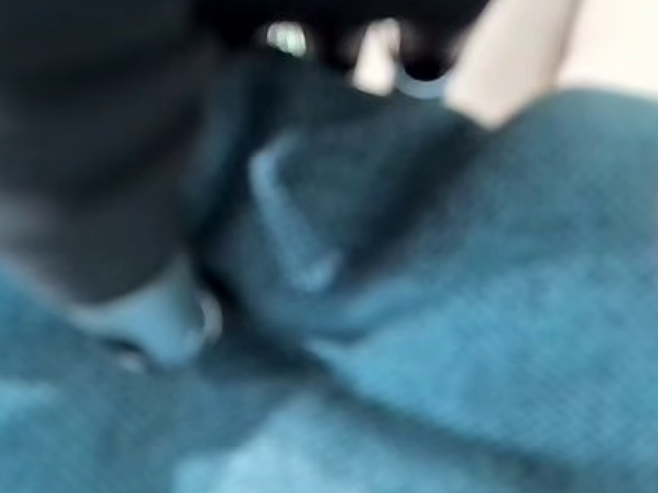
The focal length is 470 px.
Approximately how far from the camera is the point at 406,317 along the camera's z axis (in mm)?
88

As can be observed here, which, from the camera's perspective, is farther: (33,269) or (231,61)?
(231,61)

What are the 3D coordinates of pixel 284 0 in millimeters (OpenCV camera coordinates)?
(-7, -36, 70)

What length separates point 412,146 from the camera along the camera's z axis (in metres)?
0.093

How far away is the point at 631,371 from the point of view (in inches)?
3.27

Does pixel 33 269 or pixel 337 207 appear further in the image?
pixel 337 207

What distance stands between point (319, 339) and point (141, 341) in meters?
0.032

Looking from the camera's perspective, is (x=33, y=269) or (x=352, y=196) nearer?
(x=33, y=269)

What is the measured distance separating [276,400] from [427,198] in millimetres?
47

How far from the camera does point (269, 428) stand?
0.084 meters

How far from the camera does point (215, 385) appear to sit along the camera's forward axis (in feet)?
0.290

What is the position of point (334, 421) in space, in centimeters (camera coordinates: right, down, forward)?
(0.1, 3.1, 8.3)

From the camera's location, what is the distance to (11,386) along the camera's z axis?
0.265ft

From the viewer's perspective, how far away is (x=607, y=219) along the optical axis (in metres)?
0.091

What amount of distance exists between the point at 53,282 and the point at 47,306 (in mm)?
23

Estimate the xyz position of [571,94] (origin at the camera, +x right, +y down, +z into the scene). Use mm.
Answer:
(49, -31, 101)

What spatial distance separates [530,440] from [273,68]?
0.084 m

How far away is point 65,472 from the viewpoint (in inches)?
3.13

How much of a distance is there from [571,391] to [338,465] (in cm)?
4.1

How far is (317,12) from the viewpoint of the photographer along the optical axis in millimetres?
75

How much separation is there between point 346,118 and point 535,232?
41 millimetres
